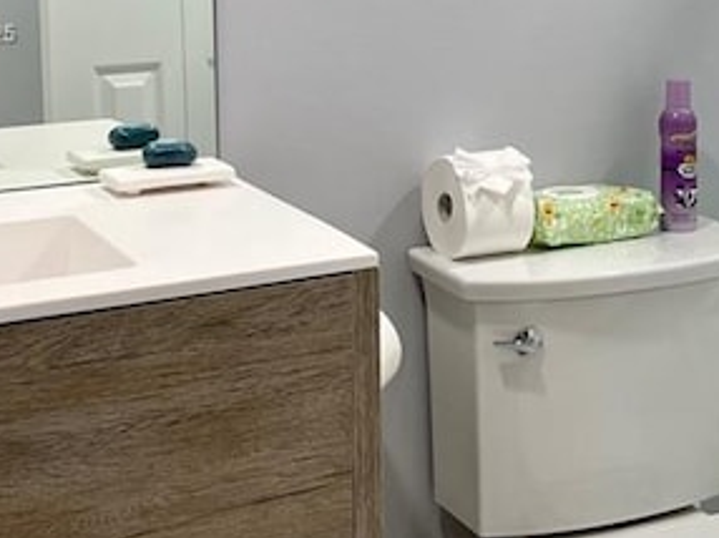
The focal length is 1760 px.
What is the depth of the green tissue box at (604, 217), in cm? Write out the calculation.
Edge pixels: (534, 219), (660, 211)
Physical span: about 16.4 cm
Span in the image = sqrt((660 - 534)^2 + (219 - 211)^2) = 126 px
Depth = focal length * physical span / span in the image = 1760 * 16.4 / 126 = 229.1 cm
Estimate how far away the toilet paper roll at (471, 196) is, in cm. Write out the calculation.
Edge pixels: (421, 203), (535, 203)
Physical span: about 14.2 cm
Span in the image = 535 - 421 = 114 px
Depth = focal length * physical span / span in the image = 1760 * 14.2 / 114 = 219.2 cm
